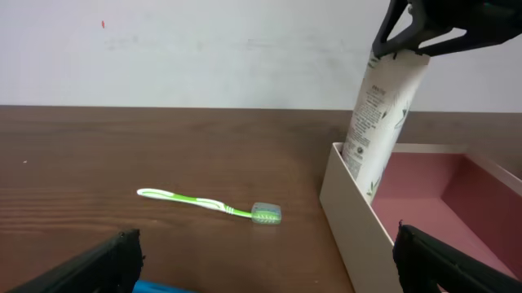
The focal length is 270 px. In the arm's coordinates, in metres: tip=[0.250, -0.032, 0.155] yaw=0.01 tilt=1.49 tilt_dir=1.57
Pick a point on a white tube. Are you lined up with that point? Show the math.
White tube: pixel (383, 122)
Spot straight below the gripper: below the image
Gap right in the image ≈ 0.118 m
Gap up in the image ≈ 0.162 m
Image right, in the arm's axes = (cos(yaw), sin(yaw)) = (cos(0.01), sin(0.01)) = (1.000, 0.010)
Image up, in the arm's axes = (-sin(yaw), cos(yaw)) = (-0.010, 1.000)
Move = gap right × image right + gap up × image up = 0.118 × (1.000, 0.010) + 0.162 × (-0.010, 1.000) = (0.116, 0.163) m
Target = tip + move = (0.250, -0.032) + (0.116, 0.163) = (0.366, 0.131) m
Length of the move = √(0.116² + 0.163²) = 0.200 m
Lined up (within 0.02 m)? 0.200 ≥ 0.02, so no
